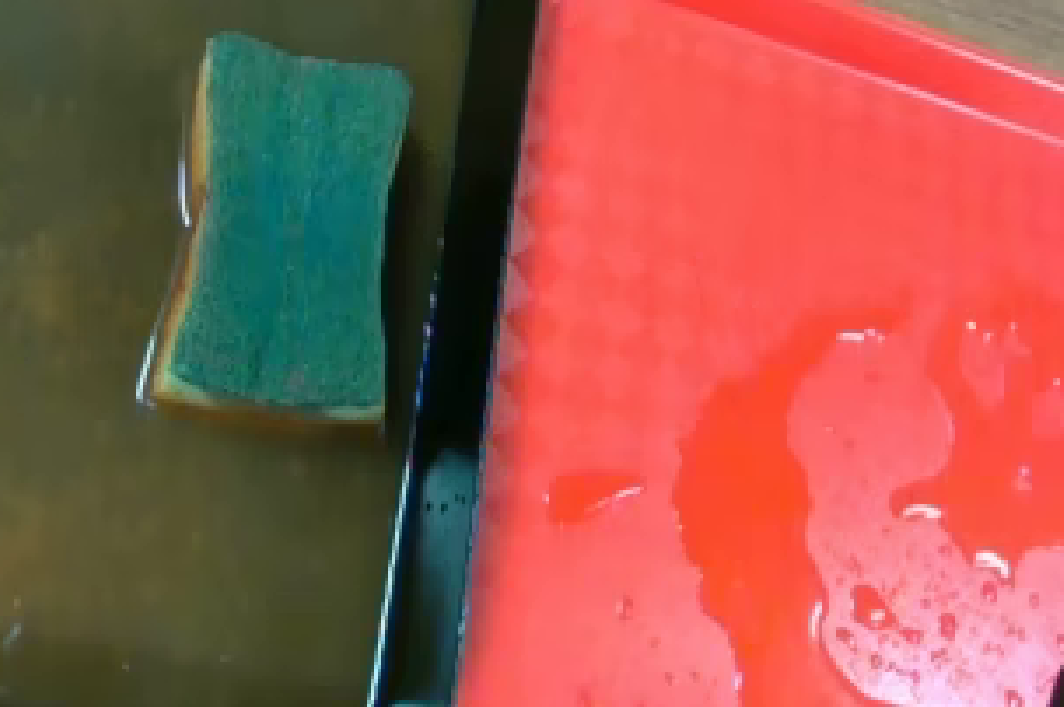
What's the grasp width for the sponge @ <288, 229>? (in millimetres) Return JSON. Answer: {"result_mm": 49}
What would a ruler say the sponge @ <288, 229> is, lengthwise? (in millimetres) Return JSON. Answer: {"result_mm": 90}
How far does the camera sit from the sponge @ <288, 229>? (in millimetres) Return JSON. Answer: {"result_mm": 275}
